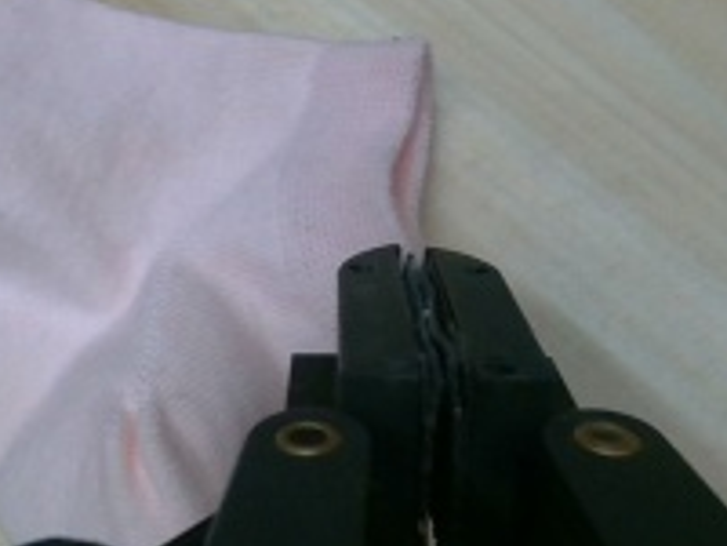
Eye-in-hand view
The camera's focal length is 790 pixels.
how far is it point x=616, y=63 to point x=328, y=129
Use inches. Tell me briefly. Roughly 2.0 inches in a straight line.
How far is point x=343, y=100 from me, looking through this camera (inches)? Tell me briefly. I'd say 5.2 inches.
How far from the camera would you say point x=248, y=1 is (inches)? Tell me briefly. Approximately 5.6 inches.
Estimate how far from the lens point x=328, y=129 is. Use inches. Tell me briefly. Depth: 4.7 inches.
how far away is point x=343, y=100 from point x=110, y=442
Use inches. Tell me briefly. My estimate is 2.7 inches.
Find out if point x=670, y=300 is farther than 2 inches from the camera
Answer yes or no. Yes
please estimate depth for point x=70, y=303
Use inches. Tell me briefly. About 4.3 inches.
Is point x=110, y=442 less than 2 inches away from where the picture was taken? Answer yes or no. No
